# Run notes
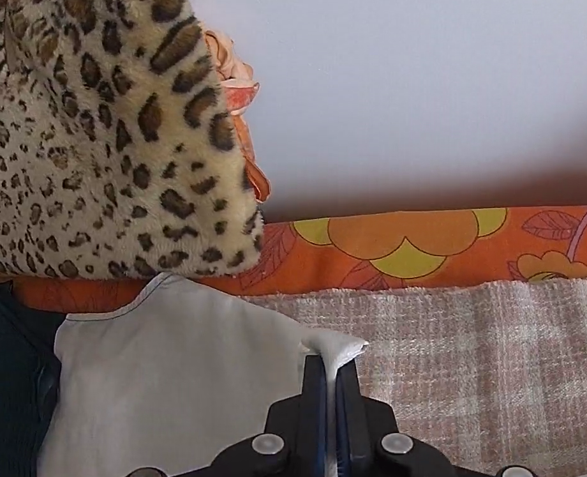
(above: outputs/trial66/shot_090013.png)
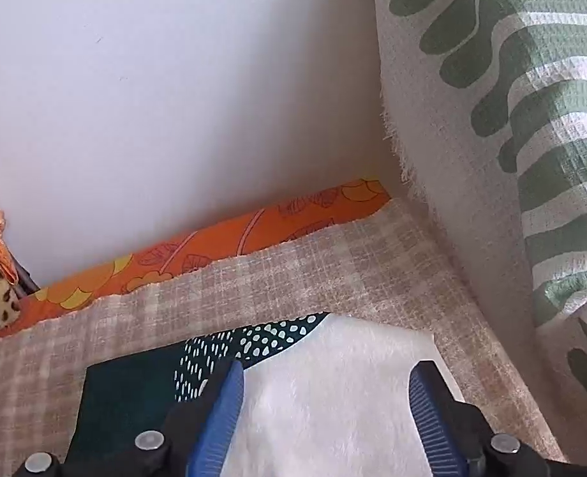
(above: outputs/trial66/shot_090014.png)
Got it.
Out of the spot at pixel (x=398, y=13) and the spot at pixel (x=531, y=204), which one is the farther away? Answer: The spot at pixel (x=398, y=13).
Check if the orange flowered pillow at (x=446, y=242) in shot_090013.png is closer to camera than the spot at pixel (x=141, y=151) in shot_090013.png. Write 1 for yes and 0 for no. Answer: 0
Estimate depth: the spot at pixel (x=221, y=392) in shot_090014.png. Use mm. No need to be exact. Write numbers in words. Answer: Ninety-four millimetres.
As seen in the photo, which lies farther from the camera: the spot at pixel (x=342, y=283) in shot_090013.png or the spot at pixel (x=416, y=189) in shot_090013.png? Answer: The spot at pixel (x=416, y=189) in shot_090013.png.
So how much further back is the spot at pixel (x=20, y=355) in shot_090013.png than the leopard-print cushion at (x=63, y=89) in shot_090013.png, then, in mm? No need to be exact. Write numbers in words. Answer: Sixty millimetres.
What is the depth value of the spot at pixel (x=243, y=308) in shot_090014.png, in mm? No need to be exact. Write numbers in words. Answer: Three hundred forty-seven millimetres.
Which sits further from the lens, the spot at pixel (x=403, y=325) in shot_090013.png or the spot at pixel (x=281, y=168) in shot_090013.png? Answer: The spot at pixel (x=281, y=168) in shot_090013.png.
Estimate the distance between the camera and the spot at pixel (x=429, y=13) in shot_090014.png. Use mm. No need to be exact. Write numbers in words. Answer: Three hundred nine millimetres.
